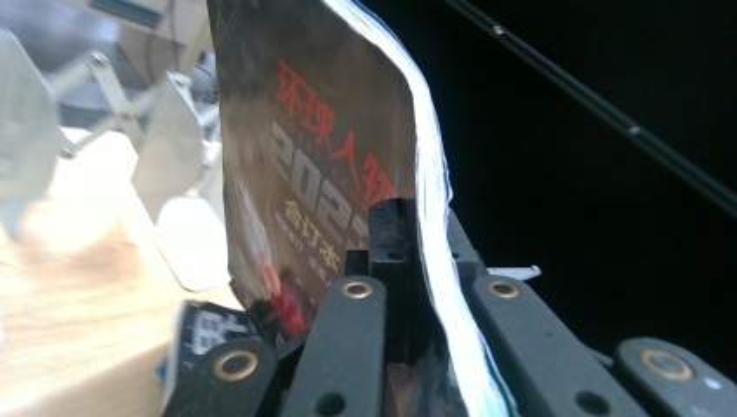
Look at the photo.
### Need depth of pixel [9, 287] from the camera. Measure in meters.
0.282 meters

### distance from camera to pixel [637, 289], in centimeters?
105.7 centimeters

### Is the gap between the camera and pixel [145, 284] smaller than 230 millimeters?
nope

